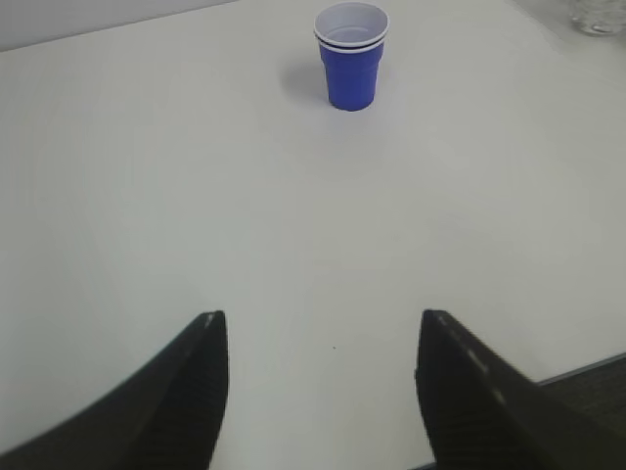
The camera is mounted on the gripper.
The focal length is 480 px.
Quick one: depth of the spot at (546, 428)? Answer in millimetres. 71 millimetres.
Depth-wise, which is further back, the spot at (276, 33) or the spot at (360, 151)? The spot at (276, 33).
Compute the depth of the spot at (336, 307) in camera coordinates. Answer in millimetres. 377 millimetres.
In this picture, how far from the camera is the spot at (489, 306)? Answer in millimetres. 368 millimetres.
how far away is the spot at (549, 71) from the spot at (336, 307)
Answer in millimetres. 358 millimetres.
What's the depth of the spot at (549, 71) in this frame? Answer in millimetres. 522 millimetres.
Tell me the distance from the viewpoint to the spot at (441, 135). Answer in millimetres. 479 millimetres.
